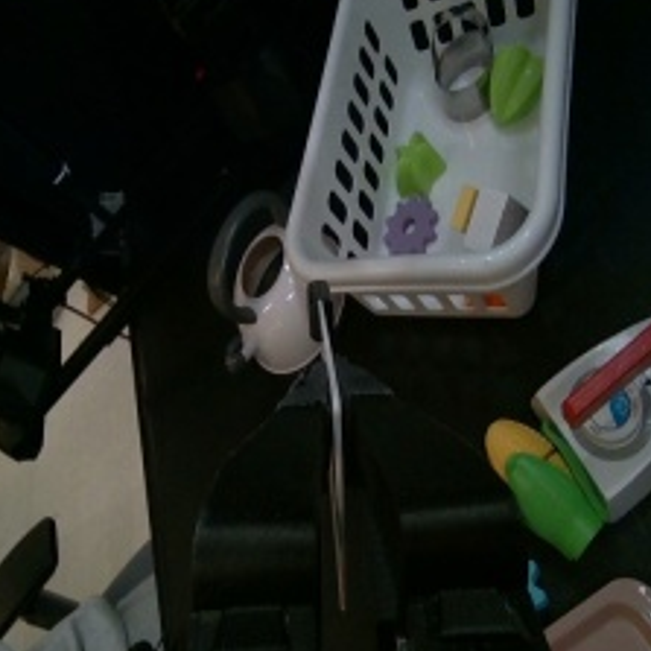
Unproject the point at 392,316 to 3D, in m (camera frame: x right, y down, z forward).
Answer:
(0.066, -0.006, 0.455)

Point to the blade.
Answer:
[334,453]

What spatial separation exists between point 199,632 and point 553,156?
0.307m

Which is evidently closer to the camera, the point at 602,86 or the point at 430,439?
the point at 430,439

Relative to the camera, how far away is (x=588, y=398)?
0.269m

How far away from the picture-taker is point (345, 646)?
1.214 feet

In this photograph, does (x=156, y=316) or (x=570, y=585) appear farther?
(x=156, y=316)

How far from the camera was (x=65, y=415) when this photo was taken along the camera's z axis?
216.0 cm

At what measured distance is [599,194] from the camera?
386 millimetres

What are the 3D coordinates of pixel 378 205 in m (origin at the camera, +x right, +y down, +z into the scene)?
(0.056, -0.096, 0.492)

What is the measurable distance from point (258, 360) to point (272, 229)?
0.108 metres

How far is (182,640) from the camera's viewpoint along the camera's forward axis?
1.504 feet

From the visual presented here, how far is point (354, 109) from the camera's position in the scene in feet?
1.562

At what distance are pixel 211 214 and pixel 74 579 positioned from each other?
1573 millimetres

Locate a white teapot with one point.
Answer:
[278, 307]

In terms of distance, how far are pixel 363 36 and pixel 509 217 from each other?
0.238m

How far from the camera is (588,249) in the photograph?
0.376m

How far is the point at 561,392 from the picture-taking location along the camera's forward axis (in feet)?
1.059

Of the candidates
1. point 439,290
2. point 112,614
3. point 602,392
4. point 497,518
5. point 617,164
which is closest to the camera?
point 497,518
